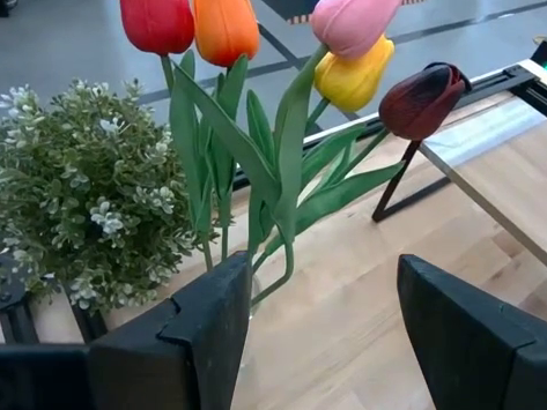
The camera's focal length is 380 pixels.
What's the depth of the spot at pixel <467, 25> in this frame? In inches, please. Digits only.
116.1

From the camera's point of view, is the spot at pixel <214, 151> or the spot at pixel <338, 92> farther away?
spot at pixel <214, 151>

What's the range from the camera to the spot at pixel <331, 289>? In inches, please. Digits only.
16.9

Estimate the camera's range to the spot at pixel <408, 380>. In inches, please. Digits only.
14.7

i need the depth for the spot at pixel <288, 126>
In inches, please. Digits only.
7.7

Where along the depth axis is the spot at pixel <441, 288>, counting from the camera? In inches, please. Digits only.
3.1

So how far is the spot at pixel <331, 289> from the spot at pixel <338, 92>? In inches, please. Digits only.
11.3

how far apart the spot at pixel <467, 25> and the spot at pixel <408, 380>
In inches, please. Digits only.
133.0

